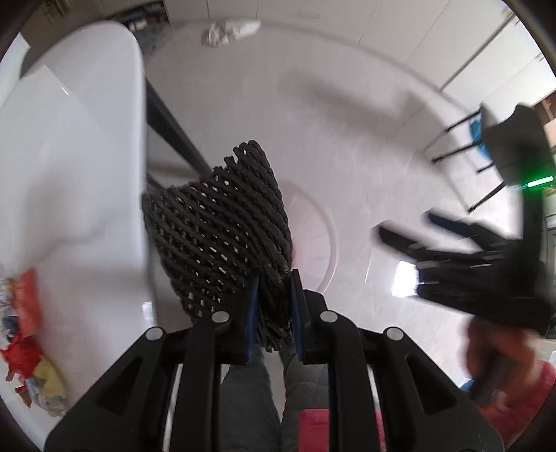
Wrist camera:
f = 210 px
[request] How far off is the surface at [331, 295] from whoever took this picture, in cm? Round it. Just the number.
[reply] 84
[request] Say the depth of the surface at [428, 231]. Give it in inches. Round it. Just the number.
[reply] 36
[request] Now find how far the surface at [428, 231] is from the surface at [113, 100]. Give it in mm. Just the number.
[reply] 1256
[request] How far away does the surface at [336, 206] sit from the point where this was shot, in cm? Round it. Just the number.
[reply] 90
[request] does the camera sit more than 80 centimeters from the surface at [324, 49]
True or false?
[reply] True.
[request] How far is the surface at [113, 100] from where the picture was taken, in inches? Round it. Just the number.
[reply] 5
